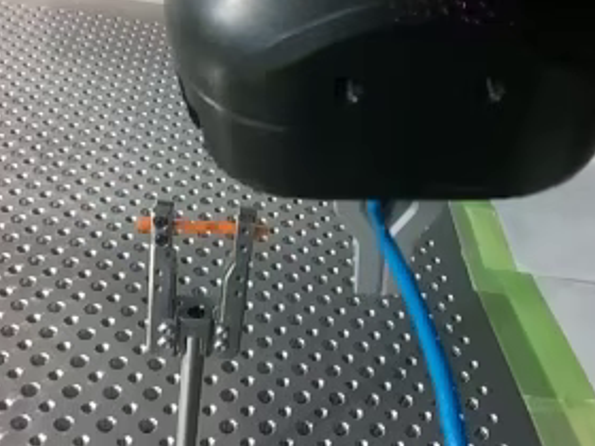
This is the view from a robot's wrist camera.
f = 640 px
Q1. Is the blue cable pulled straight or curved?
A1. The blue cable is curved.

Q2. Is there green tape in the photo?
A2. Yes, there is.

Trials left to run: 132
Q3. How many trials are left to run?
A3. There are 132 trials left to run.

Q4. Tell me which of the point at column 188, row 398 and pixel column 326, row 328 sits nearer to the lens.
A4. point at column 188, row 398

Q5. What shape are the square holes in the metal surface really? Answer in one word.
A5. Round

